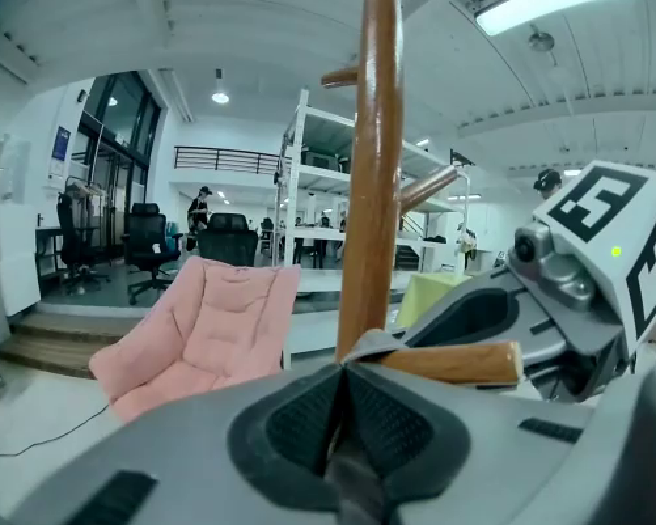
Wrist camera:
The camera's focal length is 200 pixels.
depth diff pixel (375,117) - the short wooden peg @ (452,363): 0.03 metres
proximity winner pixel (267,123) vs pixel (313,352): Pixel (313,352)
pixel (244,202) distance from viewpoint: 6.16 metres
distance camera to pixel (312,258): 3.87 metres
